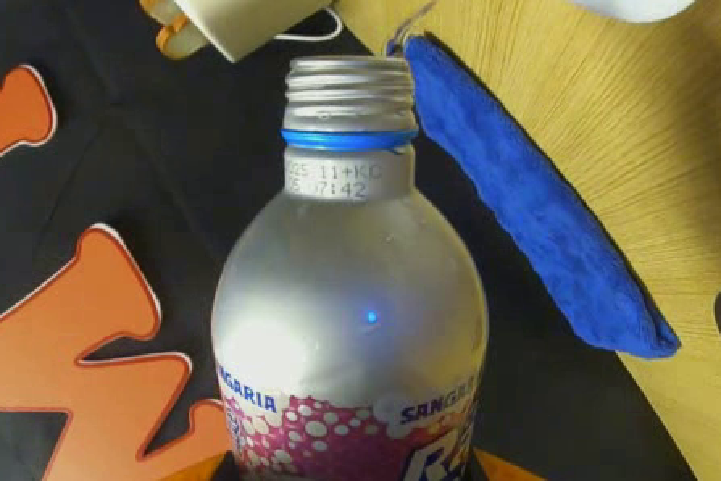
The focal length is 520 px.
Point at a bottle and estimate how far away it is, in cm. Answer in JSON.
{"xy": [352, 296], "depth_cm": 8.8}
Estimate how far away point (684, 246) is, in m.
0.257
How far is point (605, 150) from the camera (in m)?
0.276
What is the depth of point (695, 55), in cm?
15.7
